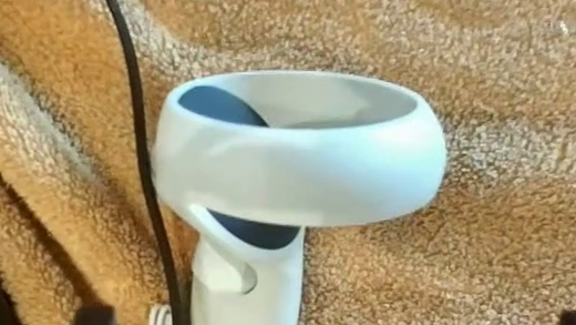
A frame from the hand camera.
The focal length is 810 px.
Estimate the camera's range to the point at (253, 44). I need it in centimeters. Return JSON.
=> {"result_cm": 31.7}
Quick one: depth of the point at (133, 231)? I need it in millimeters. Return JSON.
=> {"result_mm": 302}
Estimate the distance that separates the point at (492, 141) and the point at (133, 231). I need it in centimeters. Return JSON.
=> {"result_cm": 14.8}
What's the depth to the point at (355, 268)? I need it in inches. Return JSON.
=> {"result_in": 13.3}
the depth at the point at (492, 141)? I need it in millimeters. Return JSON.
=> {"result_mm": 341}
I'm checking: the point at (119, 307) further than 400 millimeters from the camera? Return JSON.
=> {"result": false}
